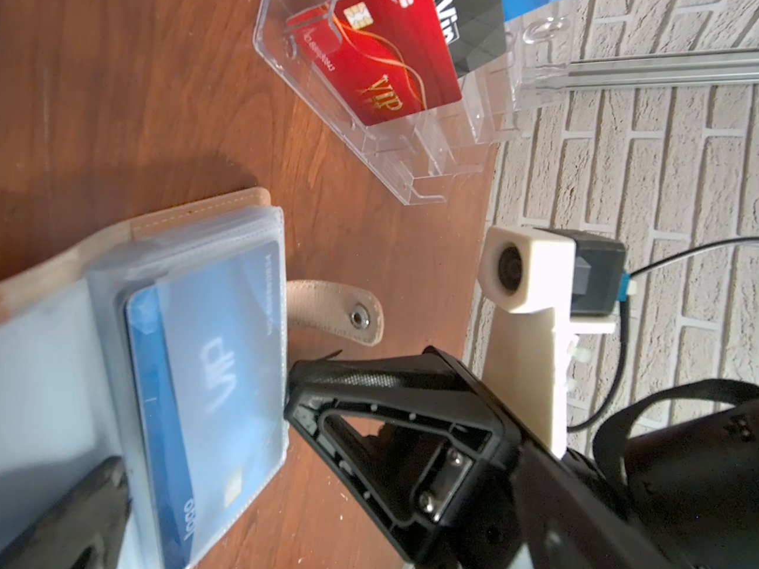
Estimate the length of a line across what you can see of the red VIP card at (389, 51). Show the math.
Physical size ≈ 5.3 cm
Edges: (327, 78), (441, 30)
Apparent size = √((441 - 327)² + (78 - 30)²) = 124 px
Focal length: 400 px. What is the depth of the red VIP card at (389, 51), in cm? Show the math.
Depth = focal length · physical size / apparent size = 400 · 5.3 / 124 = 17.1 cm
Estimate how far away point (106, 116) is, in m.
0.104
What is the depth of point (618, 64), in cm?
65.7
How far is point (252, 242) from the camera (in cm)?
12.5
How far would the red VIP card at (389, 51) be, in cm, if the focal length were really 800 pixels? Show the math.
Depth = focal length · physical size / apparent size = 800 · 5.3 / 124 = 34.2 cm
